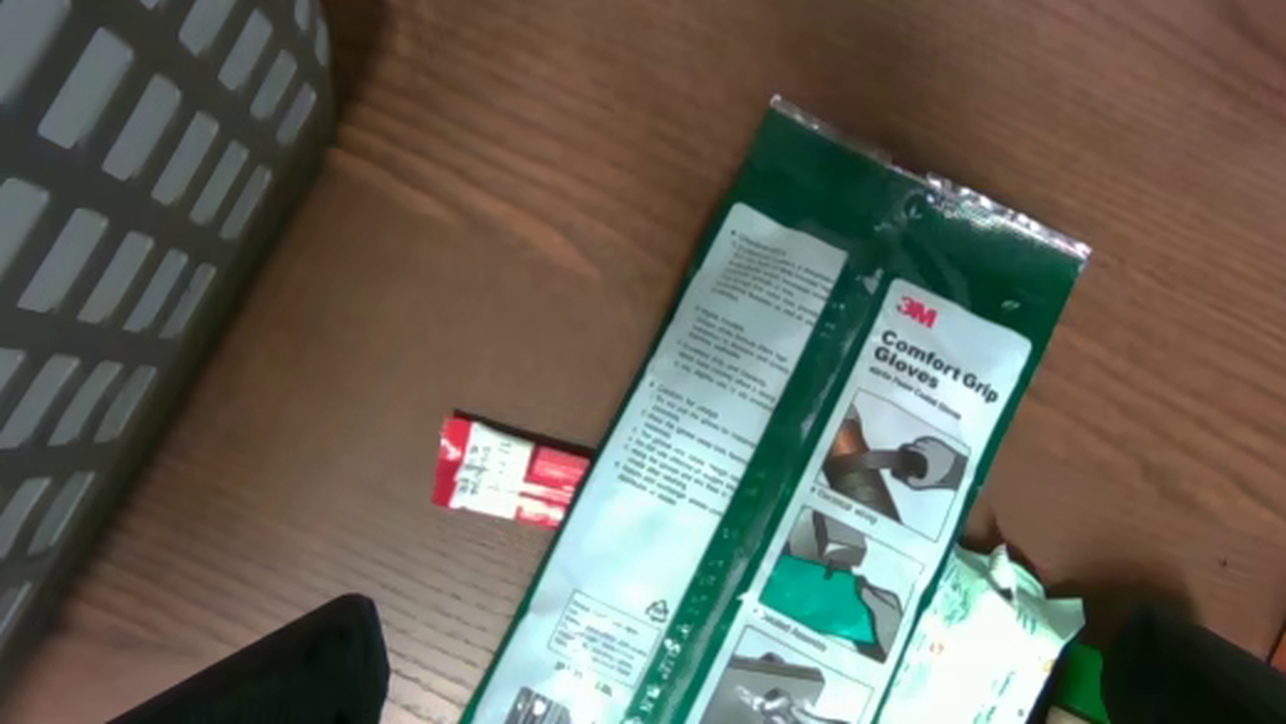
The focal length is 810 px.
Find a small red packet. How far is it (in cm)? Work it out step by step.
Pixel: (511, 472)
Edges: (439, 455), (572, 493)
Size in pixels = sqrt((572 - 439)^2 + (493 - 455)^2) = 138 px
Physical size ≈ 5.3 cm
Depth = focal length * physical size / size in pixels = 810 * 5.3 / 138 = 31.1 cm
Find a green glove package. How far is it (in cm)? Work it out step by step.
Pixel: (692, 670)
Edges: (603, 449), (926, 606)
Size in pixels = sqrt((926 - 603)^2 + (606 - 449)^2) = 359 px
Physical size ≈ 13.0 cm
Depth = focal length * physical size / size in pixels = 810 * 13.0 / 359 = 29.3 cm
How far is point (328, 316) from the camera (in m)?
0.308
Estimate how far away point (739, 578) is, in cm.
29.1
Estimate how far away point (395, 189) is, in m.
0.316
